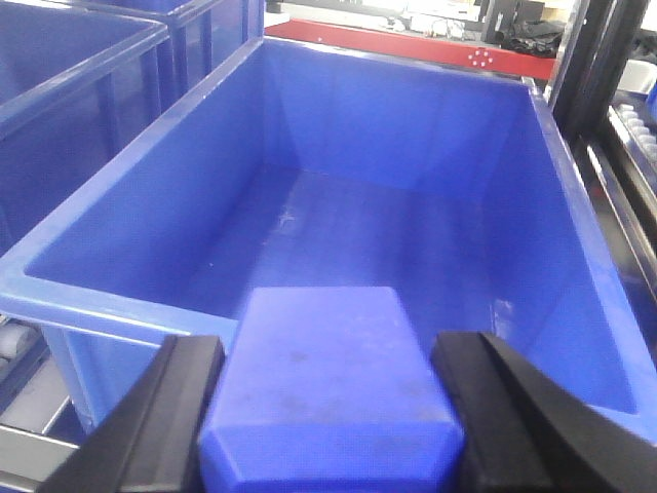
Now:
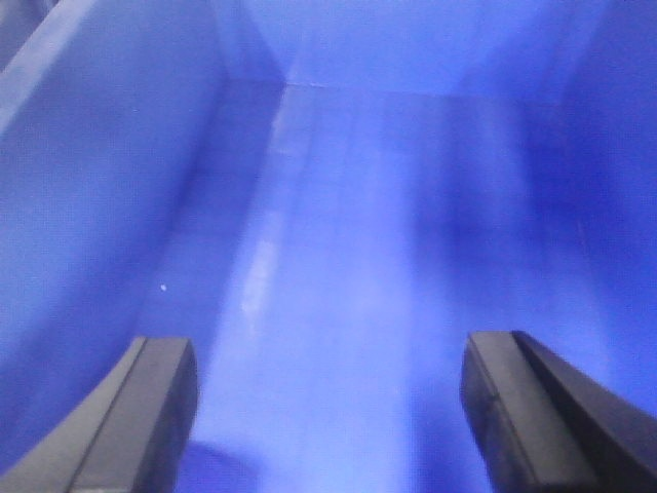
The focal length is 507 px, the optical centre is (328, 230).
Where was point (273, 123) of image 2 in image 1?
[290, 190]
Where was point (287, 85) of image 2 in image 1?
[302, 171]
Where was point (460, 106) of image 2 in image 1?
[416, 196]
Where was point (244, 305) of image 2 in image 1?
[263, 282]
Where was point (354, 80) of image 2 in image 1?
[347, 172]
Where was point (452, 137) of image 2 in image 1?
[409, 212]
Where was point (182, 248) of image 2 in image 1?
[223, 247]
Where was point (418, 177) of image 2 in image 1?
[384, 230]
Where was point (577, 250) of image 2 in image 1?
[483, 281]
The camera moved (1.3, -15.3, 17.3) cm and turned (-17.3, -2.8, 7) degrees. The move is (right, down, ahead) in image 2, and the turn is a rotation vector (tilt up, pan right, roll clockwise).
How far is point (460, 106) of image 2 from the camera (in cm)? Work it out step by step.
Match in image 1: (416, 196)
Lens distortion: small
Corrected for the turn = (416, 196) rotated by (17.3, 2.8, -7) degrees = (434, 20)
Parallax in y = 20 - 106 = -86 px
Pixels from centre = 20 - 230 = -210 px
Depth = (focal length * move down - pixels from centre * move ahead) / parallax = (507 * (-15.3) - (-210) * 17.3) / (-86) = (-7757.1 - (-3633)) / (-86) = -4124.1 / (-86) = 48.0 cm
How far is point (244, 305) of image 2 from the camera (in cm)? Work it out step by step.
Match in image 1: (263, 282)
Lens distortion: small
Corrected for the turn = (263, 282) rotated by (17.3, 2.8, -7) degrees = (285, 134)
Parallax in y = 134 - 305 = -171 px
Pixels from centre = 134 - 230 = -96 px
Depth = (focal length * move down - pixels from centre * move ahead) / parallax = (507 * (-15.3) - (-96) * 17.3) / (-171) = (-7757.1 - (-1660.8)) / (-171) = -6096.3 / (-171) = 35.7 cm
